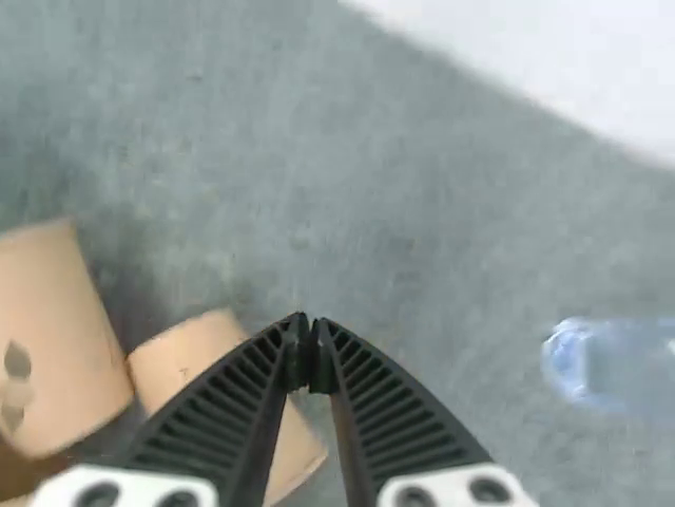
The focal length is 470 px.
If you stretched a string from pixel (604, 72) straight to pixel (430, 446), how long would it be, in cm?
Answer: That's roughly 34.5 cm.
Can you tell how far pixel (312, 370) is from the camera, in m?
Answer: Roughly 0.126 m.
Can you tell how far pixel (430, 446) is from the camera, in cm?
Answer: Estimated at 8.8 cm.
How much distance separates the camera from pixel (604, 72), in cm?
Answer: Estimated at 34.0 cm.
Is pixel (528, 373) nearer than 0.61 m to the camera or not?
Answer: yes
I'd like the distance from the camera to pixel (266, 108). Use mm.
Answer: Looks like 299 mm.
